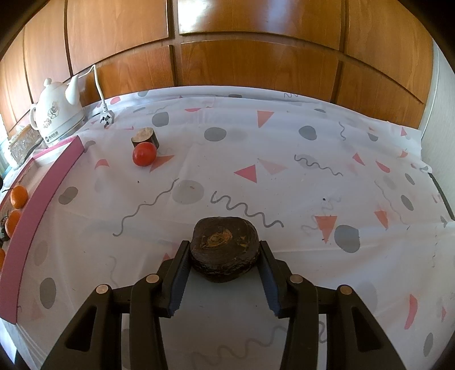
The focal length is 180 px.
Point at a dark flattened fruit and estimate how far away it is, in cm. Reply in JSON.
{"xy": [225, 248], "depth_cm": 10.1}
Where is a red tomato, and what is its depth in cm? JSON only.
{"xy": [144, 154], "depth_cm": 18.0}
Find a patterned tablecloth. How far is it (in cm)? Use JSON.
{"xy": [284, 171], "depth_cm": 18.4}
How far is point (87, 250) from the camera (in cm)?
11.4
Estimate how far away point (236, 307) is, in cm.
9.5
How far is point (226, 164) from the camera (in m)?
0.190
